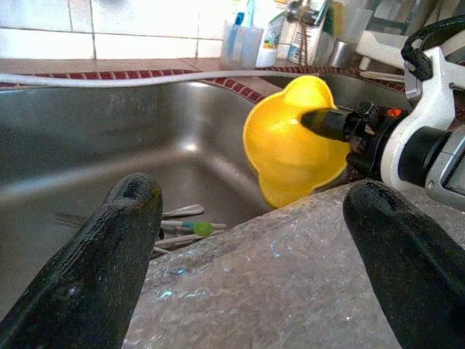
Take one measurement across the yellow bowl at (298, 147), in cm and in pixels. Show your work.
Real size ≈ 10.8 cm
Edge pixels: (274, 94), (316, 187)
Apparent size = sqrt((316 - 274)^2 + (187 - 94)^2) = 102 px
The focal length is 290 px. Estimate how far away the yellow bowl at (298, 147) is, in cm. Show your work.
Distance from the camera = focal length * real size / apparent size = 290 * 10.8 / 102 = 30.7 cm
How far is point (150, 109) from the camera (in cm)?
45.5
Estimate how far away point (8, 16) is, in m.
0.361
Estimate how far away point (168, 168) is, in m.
0.499
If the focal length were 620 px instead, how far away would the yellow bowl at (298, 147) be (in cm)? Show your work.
Distance from the camera = focal length * real size / apparent size = 620 * 10.8 / 102 = 65.6 cm
